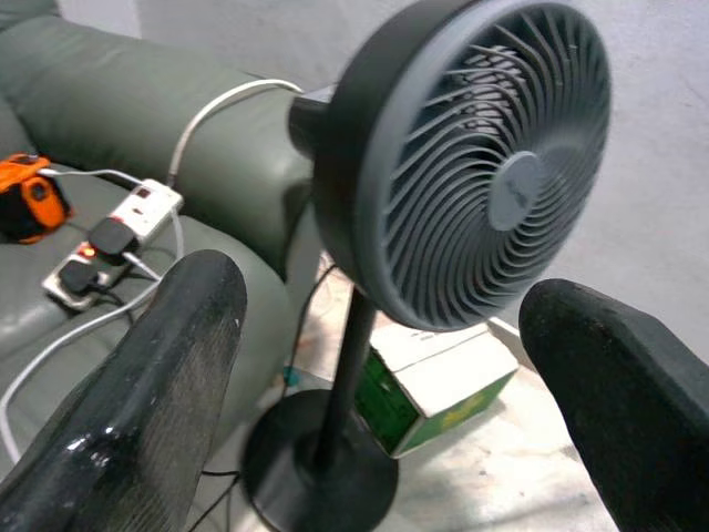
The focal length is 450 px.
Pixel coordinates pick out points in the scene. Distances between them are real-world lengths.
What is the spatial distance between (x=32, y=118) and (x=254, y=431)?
0.649 m

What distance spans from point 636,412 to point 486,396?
90.9 centimetres

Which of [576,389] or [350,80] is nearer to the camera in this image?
[576,389]

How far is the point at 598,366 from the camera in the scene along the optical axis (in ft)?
0.250

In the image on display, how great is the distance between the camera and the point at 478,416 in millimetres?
992

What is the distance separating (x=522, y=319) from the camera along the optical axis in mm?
105

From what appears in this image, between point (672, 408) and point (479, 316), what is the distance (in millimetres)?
332

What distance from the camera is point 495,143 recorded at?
29.4 cm

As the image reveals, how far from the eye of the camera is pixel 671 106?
71.0 centimetres

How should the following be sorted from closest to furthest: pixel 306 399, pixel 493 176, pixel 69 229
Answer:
pixel 493 176 < pixel 69 229 < pixel 306 399

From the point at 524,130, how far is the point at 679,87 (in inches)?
22.63

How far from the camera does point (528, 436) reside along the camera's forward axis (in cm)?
98.5

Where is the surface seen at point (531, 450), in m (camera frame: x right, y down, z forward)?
(0.368, 0.395, 0.964)

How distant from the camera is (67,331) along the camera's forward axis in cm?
49.1

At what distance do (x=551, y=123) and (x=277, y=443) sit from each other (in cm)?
74.6

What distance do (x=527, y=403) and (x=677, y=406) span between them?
108.3 centimetres

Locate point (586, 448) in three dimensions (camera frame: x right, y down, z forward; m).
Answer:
(0.040, 0.032, 0.080)

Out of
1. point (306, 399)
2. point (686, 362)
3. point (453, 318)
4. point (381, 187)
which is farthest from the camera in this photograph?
point (306, 399)

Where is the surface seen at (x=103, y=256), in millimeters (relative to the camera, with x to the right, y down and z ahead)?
(-304, -12, 530)

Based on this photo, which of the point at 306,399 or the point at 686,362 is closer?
the point at 686,362

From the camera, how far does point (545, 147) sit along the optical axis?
33.1cm

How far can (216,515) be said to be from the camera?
0.767m
